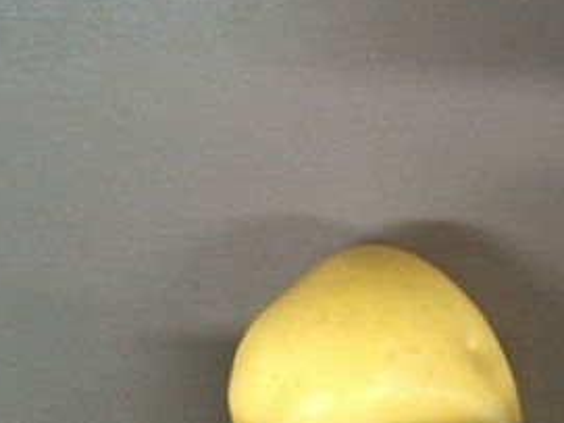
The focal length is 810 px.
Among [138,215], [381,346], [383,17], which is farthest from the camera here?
[138,215]

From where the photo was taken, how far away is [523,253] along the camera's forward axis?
0.16 metres

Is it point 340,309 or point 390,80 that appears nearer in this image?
point 340,309

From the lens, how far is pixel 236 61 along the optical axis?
16.6cm

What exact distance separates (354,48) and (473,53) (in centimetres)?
2.3

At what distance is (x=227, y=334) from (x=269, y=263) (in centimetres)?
2.0

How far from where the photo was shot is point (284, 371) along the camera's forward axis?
0.12m

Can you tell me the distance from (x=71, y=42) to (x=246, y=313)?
6.8cm

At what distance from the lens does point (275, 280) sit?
17.8 cm

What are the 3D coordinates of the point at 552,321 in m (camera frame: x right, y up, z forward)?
(0.057, -0.023, 0.165)

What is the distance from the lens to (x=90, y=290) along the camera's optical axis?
0.19 m

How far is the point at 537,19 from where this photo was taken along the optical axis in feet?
0.49

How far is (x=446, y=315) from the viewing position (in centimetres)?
13.0

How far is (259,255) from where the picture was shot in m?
0.18

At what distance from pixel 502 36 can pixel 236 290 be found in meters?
0.08

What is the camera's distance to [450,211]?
0.16 m

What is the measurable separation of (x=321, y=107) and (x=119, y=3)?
46 millimetres

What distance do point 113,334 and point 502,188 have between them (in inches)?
3.71

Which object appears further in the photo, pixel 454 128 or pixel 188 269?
pixel 188 269

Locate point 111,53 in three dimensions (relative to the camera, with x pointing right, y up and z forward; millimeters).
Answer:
(-34, 33, 172)

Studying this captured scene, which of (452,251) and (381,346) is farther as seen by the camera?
(452,251)

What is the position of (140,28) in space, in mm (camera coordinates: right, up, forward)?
(-28, 37, 169)

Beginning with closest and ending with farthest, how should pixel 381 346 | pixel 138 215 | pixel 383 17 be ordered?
pixel 381 346, pixel 383 17, pixel 138 215
